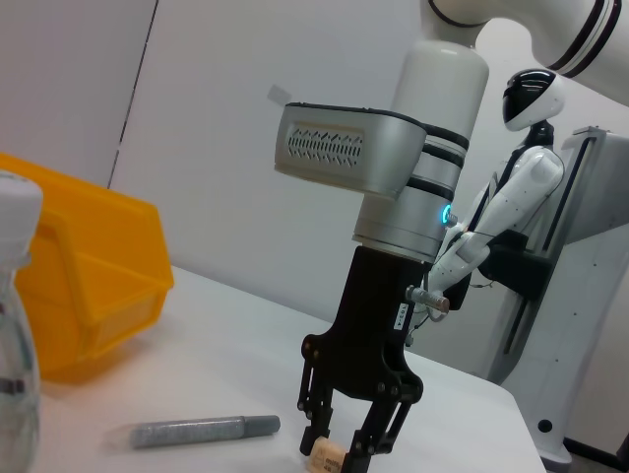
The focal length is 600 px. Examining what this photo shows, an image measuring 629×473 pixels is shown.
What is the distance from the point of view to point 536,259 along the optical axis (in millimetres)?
1867

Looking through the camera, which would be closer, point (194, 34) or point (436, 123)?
point (436, 123)

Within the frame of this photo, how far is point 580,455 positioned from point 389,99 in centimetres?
244.5

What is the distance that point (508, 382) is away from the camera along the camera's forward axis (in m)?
1.915

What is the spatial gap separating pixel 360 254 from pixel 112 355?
24.5 cm

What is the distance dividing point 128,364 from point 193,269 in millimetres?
351

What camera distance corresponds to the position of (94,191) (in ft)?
1.692

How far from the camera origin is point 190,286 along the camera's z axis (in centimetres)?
75.4

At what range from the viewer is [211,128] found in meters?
0.809

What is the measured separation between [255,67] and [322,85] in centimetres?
9.2

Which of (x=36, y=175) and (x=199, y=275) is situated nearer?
(x=36, y=175)

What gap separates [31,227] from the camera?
5.78 inches

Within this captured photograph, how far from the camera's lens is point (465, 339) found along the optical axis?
2515 mm

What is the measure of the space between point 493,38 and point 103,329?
7.662 feet

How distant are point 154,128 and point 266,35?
197 mm

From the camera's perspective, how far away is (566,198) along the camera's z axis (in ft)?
6.048

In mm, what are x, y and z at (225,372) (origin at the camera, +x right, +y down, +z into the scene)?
(-78, 120, 528)

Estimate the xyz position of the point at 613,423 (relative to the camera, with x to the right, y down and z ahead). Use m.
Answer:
(1.282, 0.802, 2.606)

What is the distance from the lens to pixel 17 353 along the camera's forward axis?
5.99 inches

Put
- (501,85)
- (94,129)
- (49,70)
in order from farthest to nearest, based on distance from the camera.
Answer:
(501,85)
(94,129)
(49,70)

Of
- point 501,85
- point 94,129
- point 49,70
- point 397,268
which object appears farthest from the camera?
point 501,85

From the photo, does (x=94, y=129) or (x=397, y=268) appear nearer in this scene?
(x=397, y=268)

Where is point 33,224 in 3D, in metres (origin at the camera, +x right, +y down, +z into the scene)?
(-0.069, -0.003, 0.149)
